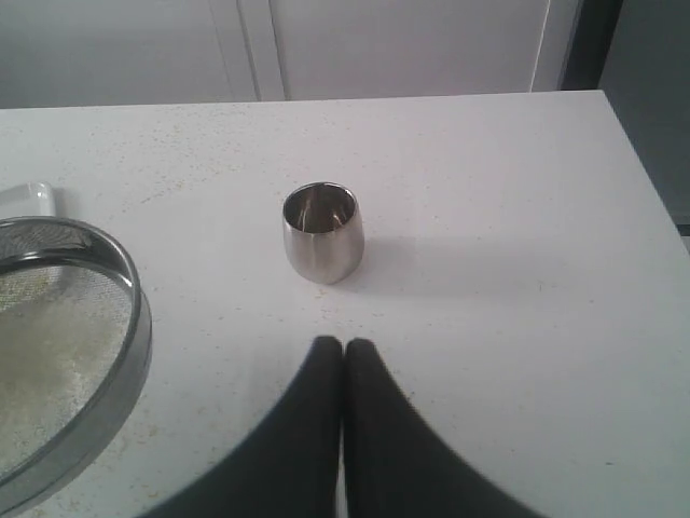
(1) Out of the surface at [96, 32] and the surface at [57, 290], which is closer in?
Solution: surface at [57, 290]
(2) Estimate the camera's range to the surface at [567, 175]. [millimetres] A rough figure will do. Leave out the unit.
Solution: 580
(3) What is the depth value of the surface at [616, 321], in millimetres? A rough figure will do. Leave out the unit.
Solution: 450
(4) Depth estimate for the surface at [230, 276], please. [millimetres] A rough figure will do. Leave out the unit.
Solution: 519
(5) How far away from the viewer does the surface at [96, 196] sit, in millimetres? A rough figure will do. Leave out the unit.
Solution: 622
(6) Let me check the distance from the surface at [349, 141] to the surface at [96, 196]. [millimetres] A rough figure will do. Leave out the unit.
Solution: 305
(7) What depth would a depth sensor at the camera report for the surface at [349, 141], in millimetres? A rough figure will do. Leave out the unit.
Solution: 657
